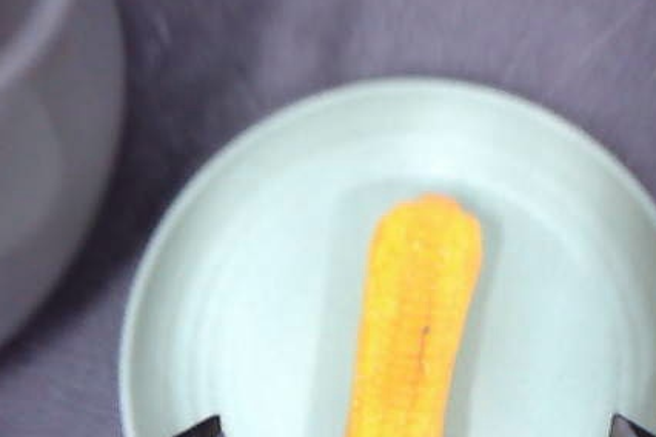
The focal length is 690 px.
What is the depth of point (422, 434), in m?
0.220
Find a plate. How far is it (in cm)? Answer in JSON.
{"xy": [592, 256], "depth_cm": 26.1}
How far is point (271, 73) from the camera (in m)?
0.284
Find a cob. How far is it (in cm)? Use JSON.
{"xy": [408, 394], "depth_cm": 22.1}
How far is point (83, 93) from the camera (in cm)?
21.7
